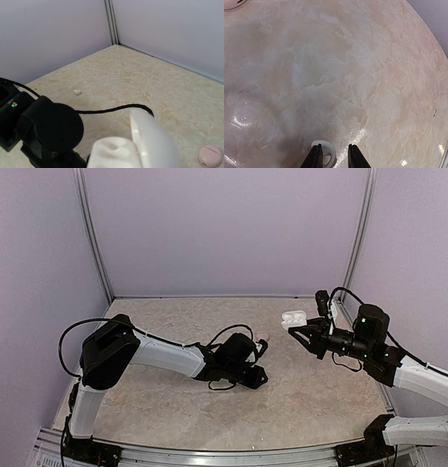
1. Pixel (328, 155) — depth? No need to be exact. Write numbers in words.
one hundred ten millimetres
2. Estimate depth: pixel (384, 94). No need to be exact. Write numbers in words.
one hundred fifty-five millimetres
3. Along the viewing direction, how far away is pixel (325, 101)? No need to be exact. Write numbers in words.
one hundred twenty-four millimetres
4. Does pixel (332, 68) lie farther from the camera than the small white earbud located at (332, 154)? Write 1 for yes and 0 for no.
1
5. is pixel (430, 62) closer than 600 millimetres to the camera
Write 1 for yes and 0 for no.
1
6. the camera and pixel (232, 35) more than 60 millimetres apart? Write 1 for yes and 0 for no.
1
